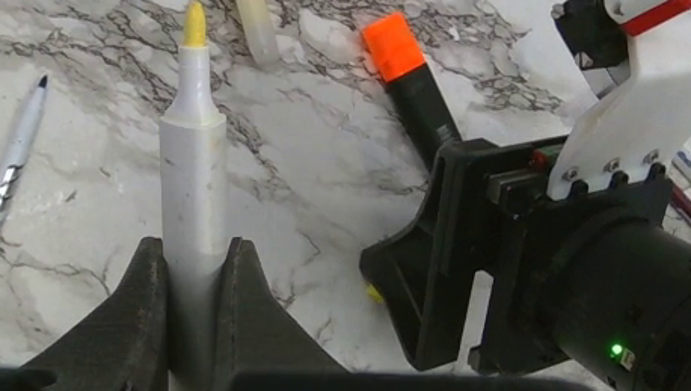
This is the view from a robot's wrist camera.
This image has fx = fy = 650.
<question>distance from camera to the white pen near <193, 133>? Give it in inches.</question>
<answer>around 4.3 inches</answer>
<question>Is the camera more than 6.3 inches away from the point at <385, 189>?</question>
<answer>yes</answer>
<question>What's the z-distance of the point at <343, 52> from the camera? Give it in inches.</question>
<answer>around 14.3 inches</answer>
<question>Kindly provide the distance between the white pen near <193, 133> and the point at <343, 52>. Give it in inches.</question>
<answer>around 10.4 inches</answer>
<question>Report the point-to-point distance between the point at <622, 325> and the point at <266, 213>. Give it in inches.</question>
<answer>around 6.6 inches</answer>
